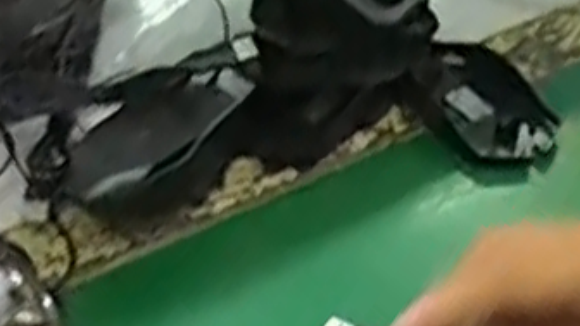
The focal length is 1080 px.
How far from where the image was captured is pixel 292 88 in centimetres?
61.1

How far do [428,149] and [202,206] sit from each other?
14.7 cm

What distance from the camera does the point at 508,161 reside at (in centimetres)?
57.9

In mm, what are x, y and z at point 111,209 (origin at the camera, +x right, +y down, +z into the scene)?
(-86, 22, 521)

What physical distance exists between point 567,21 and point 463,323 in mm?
409

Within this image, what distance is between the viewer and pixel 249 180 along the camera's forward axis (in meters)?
0.572

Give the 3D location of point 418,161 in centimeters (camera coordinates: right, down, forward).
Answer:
(7.6, -0.1, 63.2)

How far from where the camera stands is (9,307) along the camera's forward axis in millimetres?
456

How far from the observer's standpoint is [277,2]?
606mm

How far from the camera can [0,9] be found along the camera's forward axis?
64.0 centimetres

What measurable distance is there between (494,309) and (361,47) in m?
0.306

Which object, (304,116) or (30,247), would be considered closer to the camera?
(30,247)

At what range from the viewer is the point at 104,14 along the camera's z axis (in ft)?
2.092

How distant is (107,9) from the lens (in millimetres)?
637

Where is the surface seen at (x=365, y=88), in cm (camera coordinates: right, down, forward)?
(4.3, -4.2, 60.9)

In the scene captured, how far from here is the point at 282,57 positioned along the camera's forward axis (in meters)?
0.602

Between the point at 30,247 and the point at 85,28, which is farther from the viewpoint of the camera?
the point at 85,28

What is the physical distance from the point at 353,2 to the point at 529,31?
0.447 ft

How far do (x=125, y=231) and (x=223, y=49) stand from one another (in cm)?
11.6

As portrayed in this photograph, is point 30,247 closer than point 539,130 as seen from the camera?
Yes

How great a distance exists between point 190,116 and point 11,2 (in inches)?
5.86
